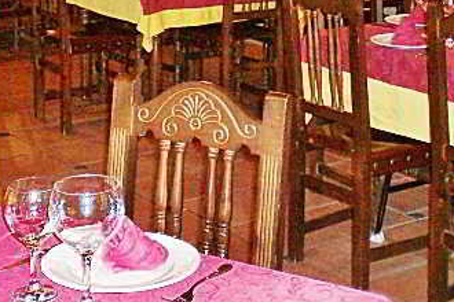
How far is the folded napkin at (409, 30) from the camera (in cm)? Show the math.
Edge pixels: (393, 34), (426, 34)
Actual size ≈ 11.5 cm
Size in the image = 426 - 393 = 33 px
Focal length ≈ 1110 px
Depth = focal length * actual size / size in the image = 1110 * 11.5 / 33 = 386.8 cm
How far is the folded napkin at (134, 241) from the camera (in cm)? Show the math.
Edge pixels: (116, 226), (163, 264)
Actual size ≈ 10.3 cm
Size in the image = sqrt((163 - 116)^2 + (264 - 226)^2) = 60 px
Depth = focal length * actual size / size in the image = 1110 * 10.3 / 60 = 190.6 cm
